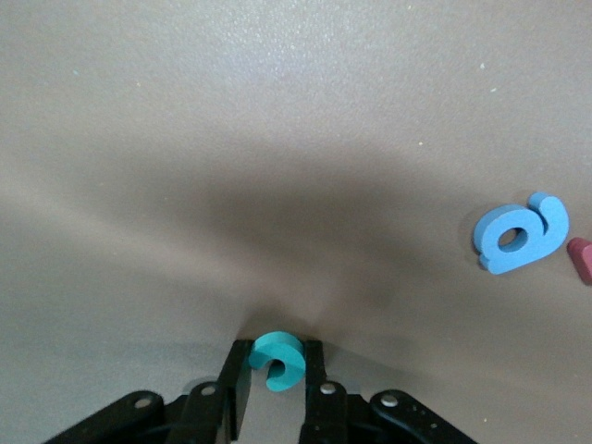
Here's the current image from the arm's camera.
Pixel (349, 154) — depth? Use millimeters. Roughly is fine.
Pixel (349, 154) appears at a camera distance of 131 millimeters.

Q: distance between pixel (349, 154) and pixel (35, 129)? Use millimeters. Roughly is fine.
Pixel (349, 154) and pixel (35, 129) are 113 millimeters apart.

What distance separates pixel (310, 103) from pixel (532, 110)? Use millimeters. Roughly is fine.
In the real scene, pixel (310, 103) and pixel (532, 110) are separated by 80 millimeters, point to point.

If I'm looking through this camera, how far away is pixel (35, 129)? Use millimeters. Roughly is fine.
The depth of pixel (35, 129) is 127 millimeters.

